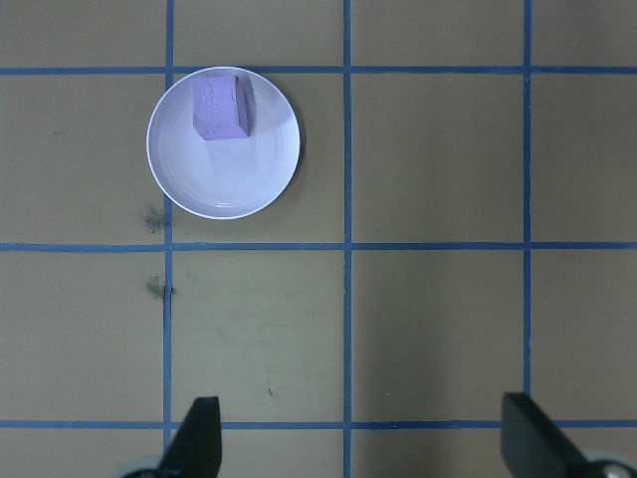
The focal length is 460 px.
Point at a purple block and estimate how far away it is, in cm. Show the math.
Pixel: (220, 105)
Endpoints: (218, 76), (222, 138)
Span in pixels = √((222 − 218)² + (138 − 76)²) = 62 px
Physical span ≈ 7.5 cm
Depth = focal length × physical span ÷ span in pixels = 460 × 7.5 ÷ 62 = 55.6 cm
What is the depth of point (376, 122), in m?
0.622
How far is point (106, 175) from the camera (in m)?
0.621
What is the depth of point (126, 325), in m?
0.617
